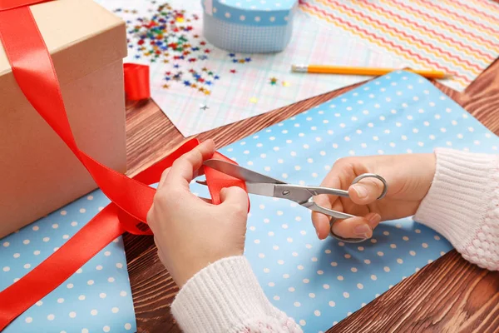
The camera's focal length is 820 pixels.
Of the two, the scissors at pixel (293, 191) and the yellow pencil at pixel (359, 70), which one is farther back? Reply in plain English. Comparing the yellow pencil at pixel (359, 70) and the scissors at pixel (293, 191), the more distant object is the yellow pencil.
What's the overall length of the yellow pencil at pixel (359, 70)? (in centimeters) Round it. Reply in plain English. Measured end to end, the yellow pencil at pixel (359, 70) is approximately 18 cm.
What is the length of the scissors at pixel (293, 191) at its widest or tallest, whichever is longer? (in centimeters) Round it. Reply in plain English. The maximum extent of the scissors at pixel (293, 191) is roughly 15 cm.
